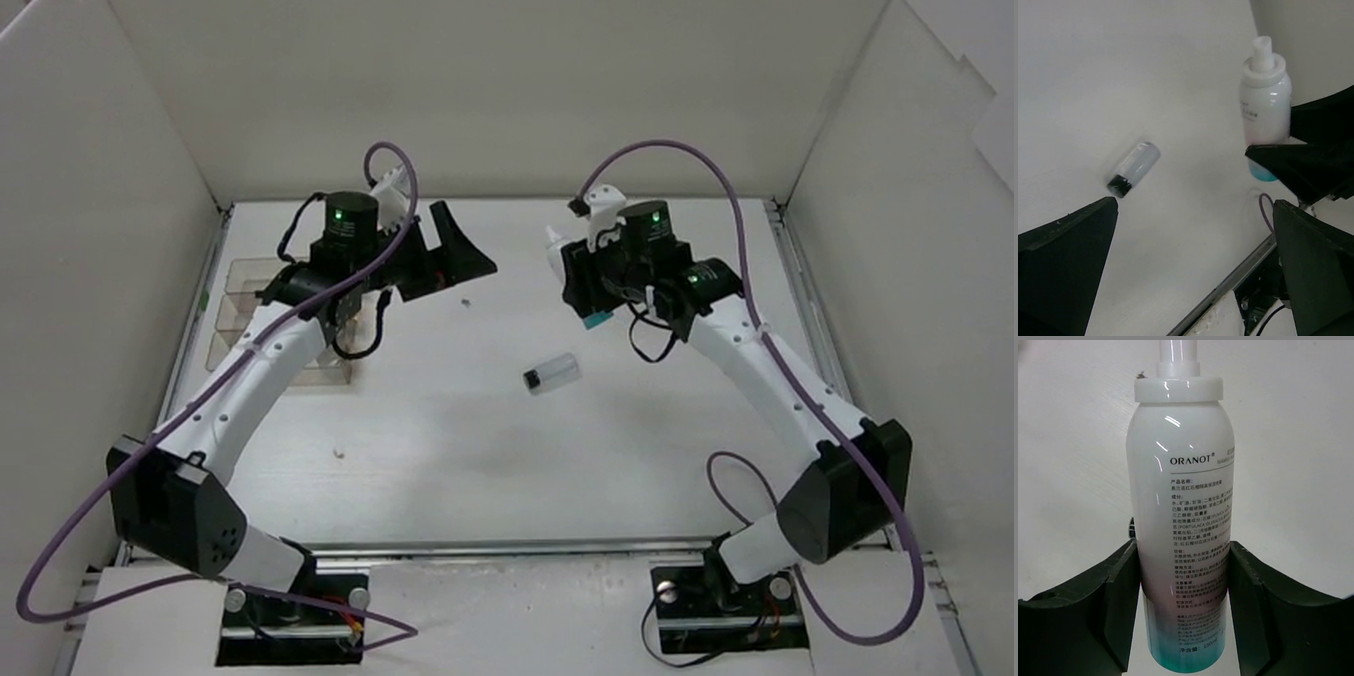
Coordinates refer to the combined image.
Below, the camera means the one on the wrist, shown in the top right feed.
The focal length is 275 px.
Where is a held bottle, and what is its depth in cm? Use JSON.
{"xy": [1264, 91], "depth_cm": 21.1}
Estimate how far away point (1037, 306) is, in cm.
8.0
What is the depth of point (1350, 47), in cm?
63.6
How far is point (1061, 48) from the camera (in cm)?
35.9
